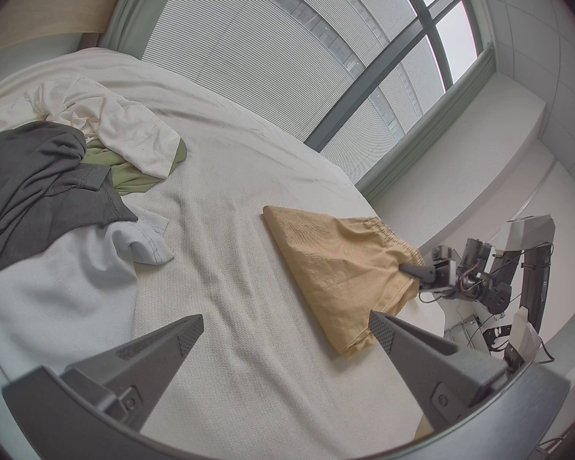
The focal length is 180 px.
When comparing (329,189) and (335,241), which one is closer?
(335,241)

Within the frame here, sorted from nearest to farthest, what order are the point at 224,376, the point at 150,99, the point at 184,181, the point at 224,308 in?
the point at 224,376 → the point at 224,308 → the point at 184,181 → the point at 150,99

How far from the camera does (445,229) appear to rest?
60.07 inches

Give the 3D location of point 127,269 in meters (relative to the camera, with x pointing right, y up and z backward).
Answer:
(-0.131, -0.033, -0.112)

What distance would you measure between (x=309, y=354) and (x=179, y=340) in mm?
175

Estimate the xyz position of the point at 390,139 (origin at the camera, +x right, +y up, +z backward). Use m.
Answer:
(1.020, 0.891, -1.490)

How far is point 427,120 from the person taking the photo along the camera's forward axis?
1.28 meters

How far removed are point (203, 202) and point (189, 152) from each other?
12.8 centimetres

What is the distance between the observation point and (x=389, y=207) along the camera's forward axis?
187.2 centimetres

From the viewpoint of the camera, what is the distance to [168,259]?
15.7 cm

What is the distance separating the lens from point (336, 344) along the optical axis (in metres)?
0.20

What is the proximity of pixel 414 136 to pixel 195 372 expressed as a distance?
2.12 meters

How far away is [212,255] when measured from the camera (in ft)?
0.65

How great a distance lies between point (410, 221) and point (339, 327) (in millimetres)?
1983

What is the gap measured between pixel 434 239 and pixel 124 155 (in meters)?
2.33

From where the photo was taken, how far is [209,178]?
11.00 inches

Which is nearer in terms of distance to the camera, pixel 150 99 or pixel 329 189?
pixel 150 99

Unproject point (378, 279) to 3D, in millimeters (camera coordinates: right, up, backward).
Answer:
(148, -80, -265)

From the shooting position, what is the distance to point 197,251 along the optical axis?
0.617ft

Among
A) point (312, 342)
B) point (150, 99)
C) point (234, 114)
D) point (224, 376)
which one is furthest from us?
point (234, 114)

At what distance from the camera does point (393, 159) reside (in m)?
1.56

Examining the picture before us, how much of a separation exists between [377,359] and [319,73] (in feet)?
4.96
